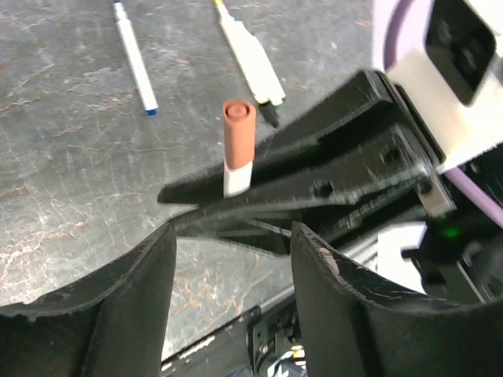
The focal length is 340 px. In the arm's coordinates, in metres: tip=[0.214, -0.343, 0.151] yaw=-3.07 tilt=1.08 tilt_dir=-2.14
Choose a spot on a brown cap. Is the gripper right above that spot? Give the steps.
Brown cap: pixel (240, 114)
Where the gripper would land: (190, 224)
Offset right in the picture: about -0.015 m (measured in the arm's xy plane; from this camera angle, the point appears right of the landing spot)
Offset up in the picture: about 0.047 m
Picture right, in the arm's axes = (cos(yaw), sin(yaw)) = (cos(-3.07), sin(-3.07)) = (-0.997, -0.072)
Picture up, in the arm's axes = (-sin(yaw), cos(yaw)) = (0.072, -0.997)
Move = offset right * picture right + offset up * picture up = -0.015 * (-0.997, -0.072) + 0.047 * (0.072, -0.997) = (0.018, -0.046) m
Goal = tip + move = (0.214, -0.343) + (0.018, -0.046) = (0.232, -0.389) m
Length of the move = sqrt(0.018^2 + (-0.046)^2) = 0.049 m
Lined up (within 0.02 m)? 0.049 >= 0.02, so no
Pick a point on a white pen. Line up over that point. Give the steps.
White pen: pixel (126, 31)
Where the gripper would land: (190, 224)
Offset right in the picture: about 0.032 m (measured in the arm's xy plane; from this camera angle, the point appears left of the landing spot)
Offset up in the picture: about 0.126 m
Picture right, in the arm's axes = (cos(yaw), sin(yaw)) = (cos(-3.07), sin(-3.07)) = (-0.997, -0.072)
Picture up, in the arm's axes = (-sin(yaw), cos(yaw)) = (0.072, -0.997)
Move = offset right * picture right + offset up * picture up = 0.032 * (-0.997, -0.072) + 0.126 * (0.072, -0.997) = (-0.023, -0.128) m
Goal = tip + move = (0.214, -0.343) + (-0.023, -0.128) = (0.191, -0.471) m
Length of the move = sqrt((-0.023)^2 + (-0.128)^2) = 0.130 m
Lined up already (within 0.02 m)? 0.130 >= 0.02, so no
